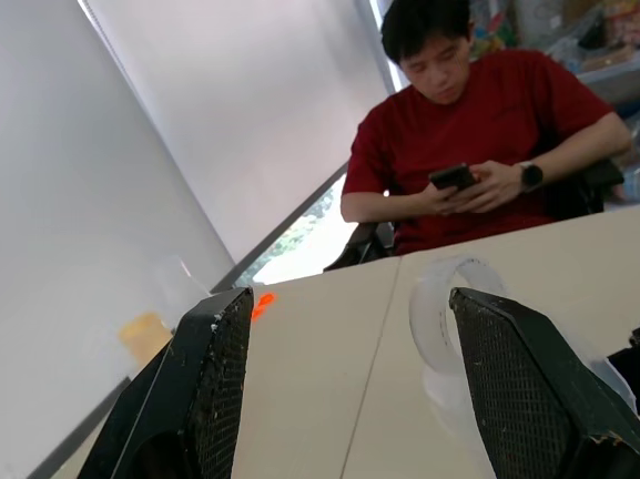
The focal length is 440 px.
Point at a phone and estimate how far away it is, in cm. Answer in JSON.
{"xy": [451, 175], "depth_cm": 86.9}
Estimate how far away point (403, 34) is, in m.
0.943
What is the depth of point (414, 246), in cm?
101.7
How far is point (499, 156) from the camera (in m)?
0.999
